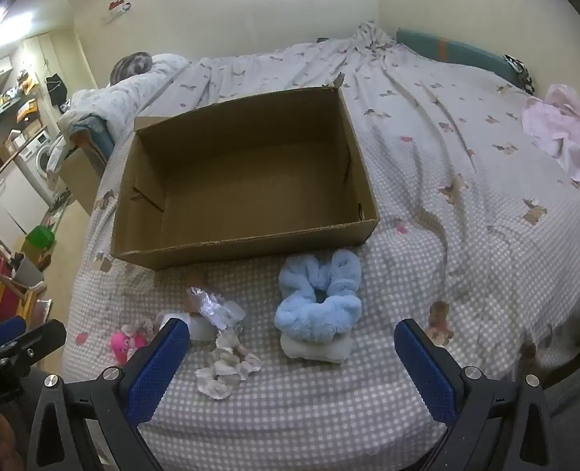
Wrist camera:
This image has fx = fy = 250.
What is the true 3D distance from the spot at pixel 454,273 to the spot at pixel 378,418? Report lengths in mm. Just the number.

162

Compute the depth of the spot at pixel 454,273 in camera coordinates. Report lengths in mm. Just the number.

215

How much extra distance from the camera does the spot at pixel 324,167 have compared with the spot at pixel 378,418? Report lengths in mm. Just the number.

185

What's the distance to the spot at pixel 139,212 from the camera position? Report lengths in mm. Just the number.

285

